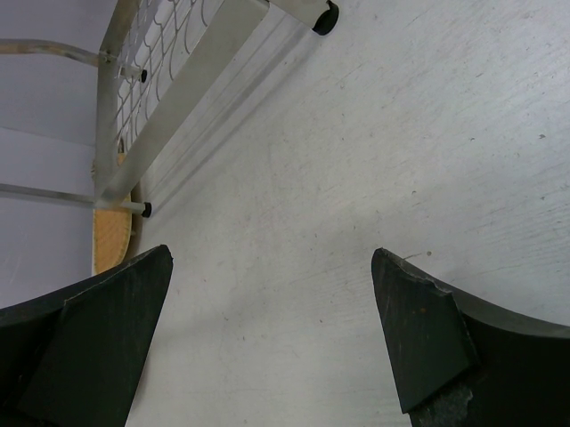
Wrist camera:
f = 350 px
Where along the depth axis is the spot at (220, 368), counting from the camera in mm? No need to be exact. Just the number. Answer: 328
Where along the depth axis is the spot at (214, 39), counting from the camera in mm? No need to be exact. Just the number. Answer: 251
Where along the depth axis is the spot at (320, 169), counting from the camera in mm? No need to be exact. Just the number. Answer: 253
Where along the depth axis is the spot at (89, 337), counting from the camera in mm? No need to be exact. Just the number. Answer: 89
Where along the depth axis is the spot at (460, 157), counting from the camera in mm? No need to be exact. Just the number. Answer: 176
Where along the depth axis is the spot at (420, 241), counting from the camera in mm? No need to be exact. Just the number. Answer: 188
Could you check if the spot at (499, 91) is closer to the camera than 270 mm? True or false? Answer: True
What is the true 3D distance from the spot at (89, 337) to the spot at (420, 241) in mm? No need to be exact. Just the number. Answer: 160
